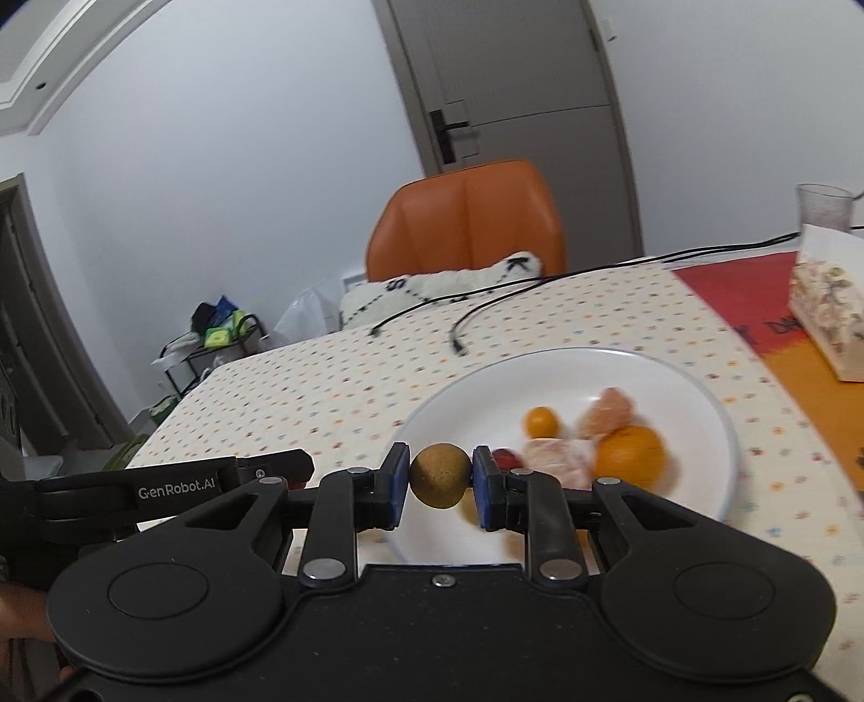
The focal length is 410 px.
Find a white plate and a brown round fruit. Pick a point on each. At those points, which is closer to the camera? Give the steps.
White plate: pixel (540, 373), depth ≈ 29.3 cm
Brown round fruit: pixel (440, 476), depth ≈ 12.4 cm
Comparison: 12.4 < 29.3
Closer: brown round fruit
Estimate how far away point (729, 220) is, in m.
0.880
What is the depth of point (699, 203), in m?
1.026
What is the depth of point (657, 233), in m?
1.427
